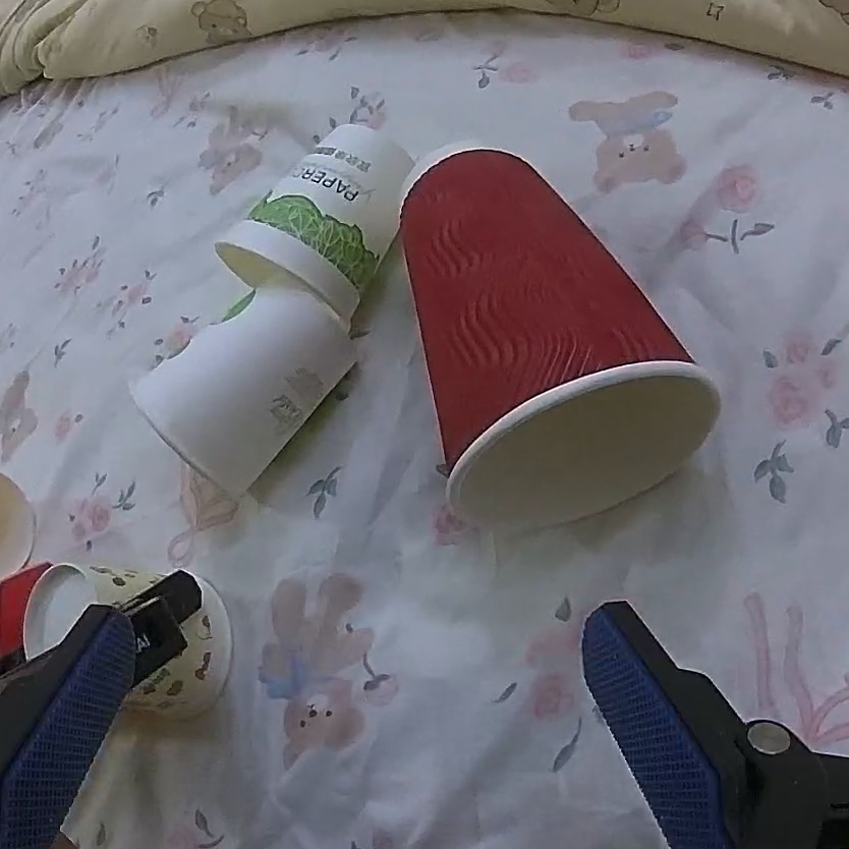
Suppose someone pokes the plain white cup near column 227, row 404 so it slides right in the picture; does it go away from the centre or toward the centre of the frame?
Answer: Toward the centre
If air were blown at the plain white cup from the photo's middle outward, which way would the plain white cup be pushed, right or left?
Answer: Left
